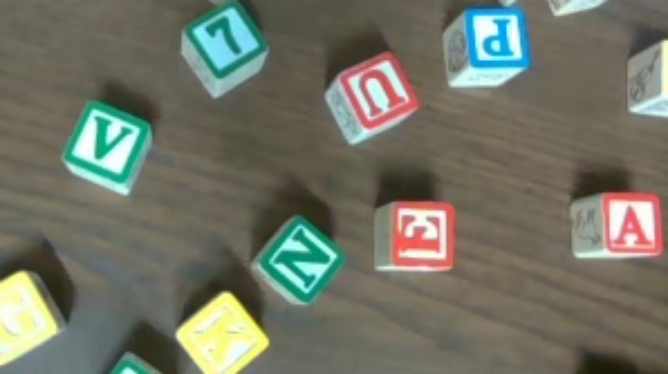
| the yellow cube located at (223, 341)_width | 1.2 in. |
